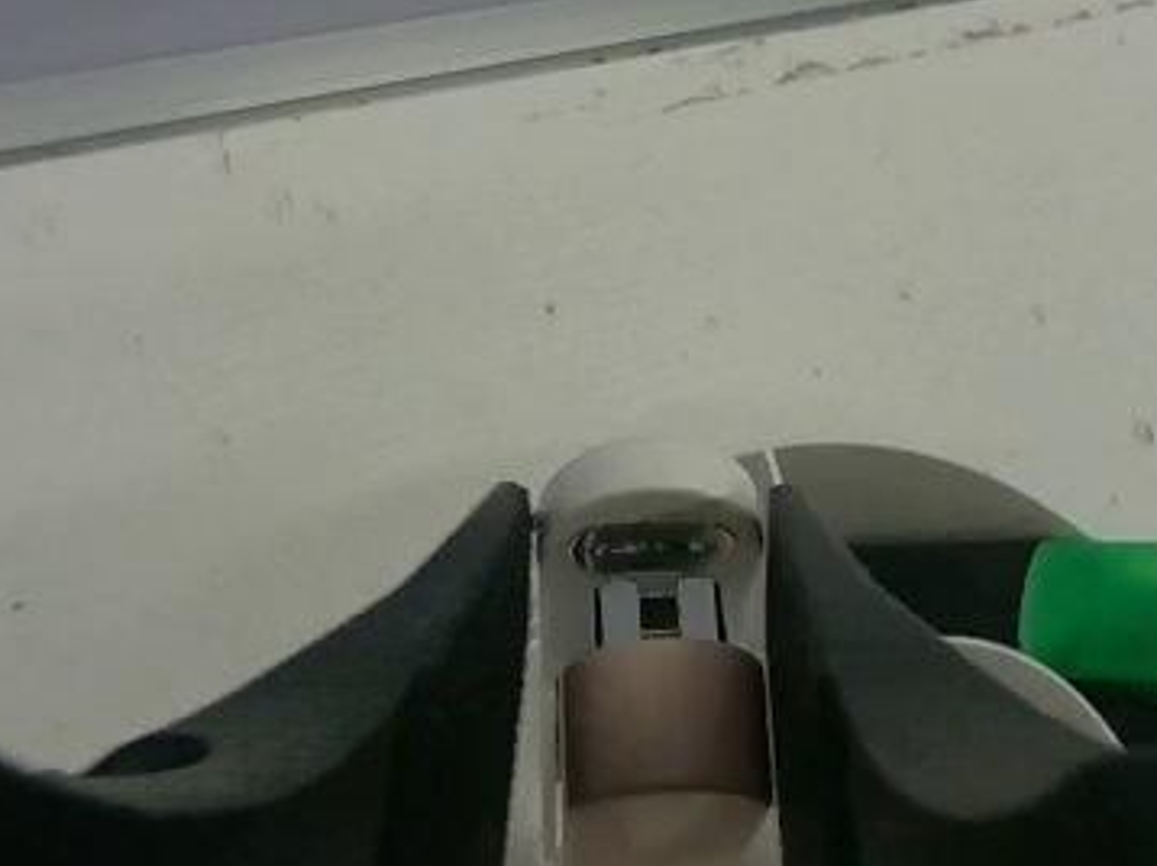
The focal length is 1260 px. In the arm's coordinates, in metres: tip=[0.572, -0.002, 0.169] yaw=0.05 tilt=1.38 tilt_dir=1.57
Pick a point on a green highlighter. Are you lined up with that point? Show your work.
Green highlighter: pixel (1110, 612)
Spot straight below the gripper: (639, 573)
Error right in the image ≈ 0.094 m
Error up in the image ≈ 0.019 m (as if seen from straight overhead; perspective puts the point's pixel below the landing spot)
Image right, in the arm's axes = (cos(yaw), sin(yaw)) = (cos(0.05), sin(0.05)) = (0.999, 0.050)
Image up, in the arm's axes = (-sin(yaw), cos(yaw)) = (-0.050, 0.999)
Move = error right × image right + error up × image up = 0.094 × (0.999, 0.050) + 0.019 × (-0.050, 0.999) = (0.093, 0.024) m
Goal = tip + move = (0.572, -0.002) + (0.093, 0.024) = (0.665, 0.022) m
Distance to move = √(0.093² + 0.024²) = 0.096 m
Lined up (within 0.02 m)? 0.096 ≥ 0.02, so no
